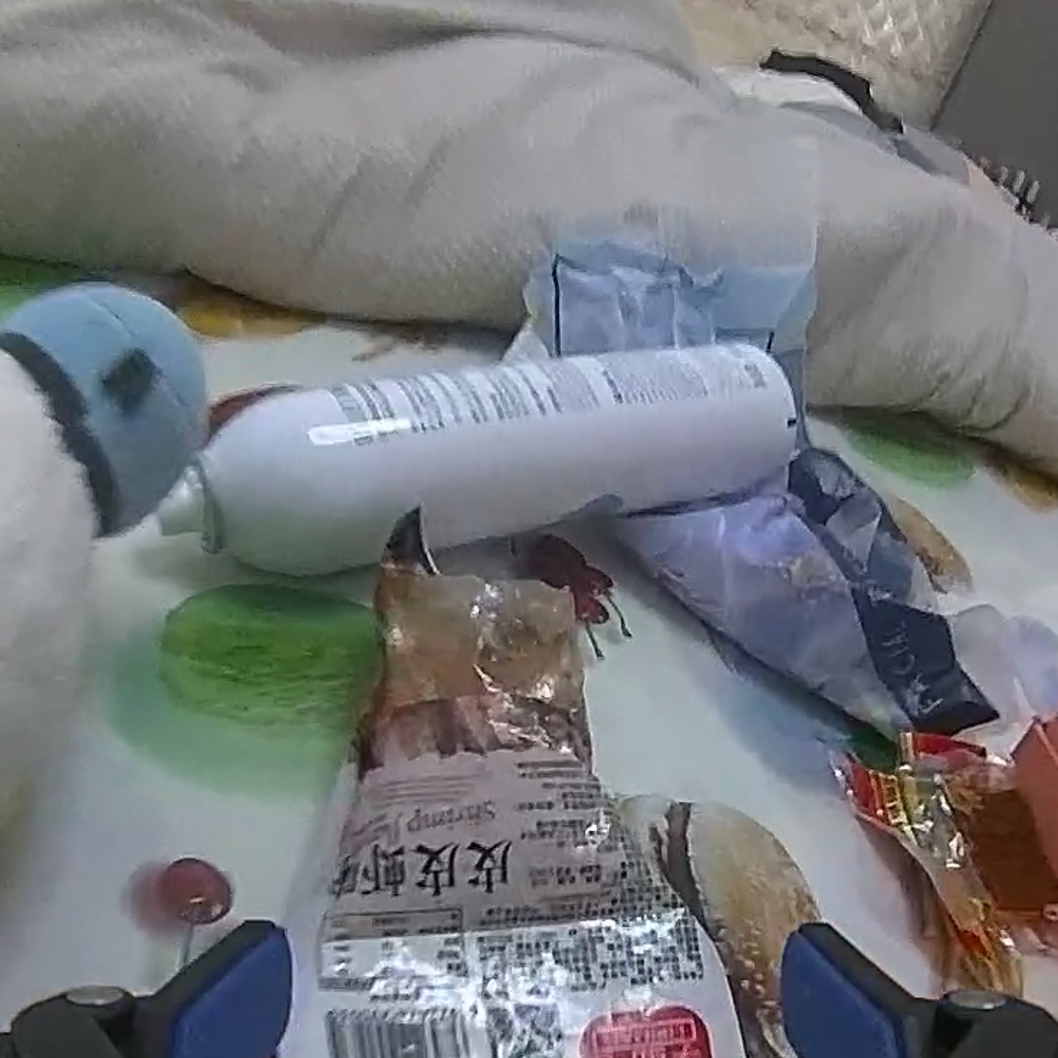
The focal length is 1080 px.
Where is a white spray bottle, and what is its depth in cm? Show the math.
Position in the image: (498, 453)
Edges: (479, 366), (511, 537)
Size in pixels = √((511 - 479)² + (537 - 366)²) = 174 px
Physical size ≈ 5.7 cm
Distance = focal length · physical size / size in pixels = 1080 · 5.7 / 174 = 35.4 cm
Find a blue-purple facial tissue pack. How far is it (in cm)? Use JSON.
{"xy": [812, 594], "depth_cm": 36.1}
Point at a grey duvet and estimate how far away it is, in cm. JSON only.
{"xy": [252, 107], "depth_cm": 42.0}
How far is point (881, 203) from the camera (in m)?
0.557
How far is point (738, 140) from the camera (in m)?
0.556
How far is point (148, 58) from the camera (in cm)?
39.1
